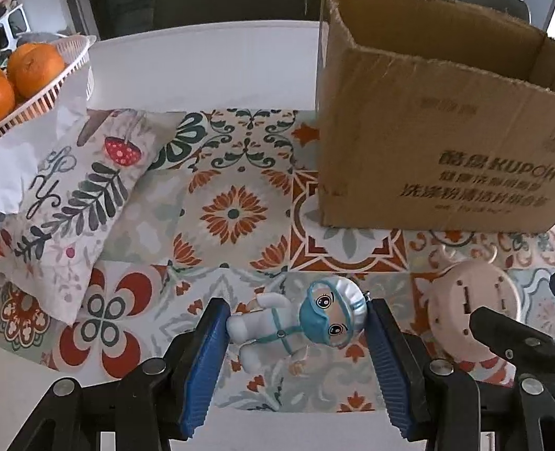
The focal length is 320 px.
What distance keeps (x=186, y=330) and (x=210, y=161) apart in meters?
0.161

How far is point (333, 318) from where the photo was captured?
104 millimetres

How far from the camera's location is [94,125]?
9.49 inches

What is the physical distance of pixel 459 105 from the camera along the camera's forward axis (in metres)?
0.141

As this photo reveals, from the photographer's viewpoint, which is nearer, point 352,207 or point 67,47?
point 352,207

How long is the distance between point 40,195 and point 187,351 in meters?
0.204

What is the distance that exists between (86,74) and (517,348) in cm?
33.9

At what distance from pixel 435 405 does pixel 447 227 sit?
8.24 inches

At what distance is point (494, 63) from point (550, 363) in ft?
0.942

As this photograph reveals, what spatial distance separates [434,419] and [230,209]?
9.04 inches

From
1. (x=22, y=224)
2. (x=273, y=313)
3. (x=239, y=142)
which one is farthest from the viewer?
(x=239, y=142)

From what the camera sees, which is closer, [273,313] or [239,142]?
[273,313]

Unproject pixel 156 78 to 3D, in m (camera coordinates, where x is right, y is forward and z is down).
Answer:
(-0.175, 0.402, -0.207)

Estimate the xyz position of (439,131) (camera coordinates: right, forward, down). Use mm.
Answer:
(90, 158, -53)

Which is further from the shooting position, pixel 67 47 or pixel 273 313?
pixel 67 47

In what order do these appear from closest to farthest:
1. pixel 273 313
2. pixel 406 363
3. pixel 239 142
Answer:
1. pixel 406 363
2. pixel 273 313
3. pixel 239 142

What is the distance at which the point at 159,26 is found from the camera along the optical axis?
1.798 feet

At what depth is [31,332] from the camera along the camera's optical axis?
0.206 m

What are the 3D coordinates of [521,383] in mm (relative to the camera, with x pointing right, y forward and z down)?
(63, 58, 41)

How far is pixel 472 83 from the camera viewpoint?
12.8 centimetres

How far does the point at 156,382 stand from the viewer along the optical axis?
70mm

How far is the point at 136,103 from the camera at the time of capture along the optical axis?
1.208 feet

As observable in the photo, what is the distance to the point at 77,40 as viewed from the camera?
1.236 ft
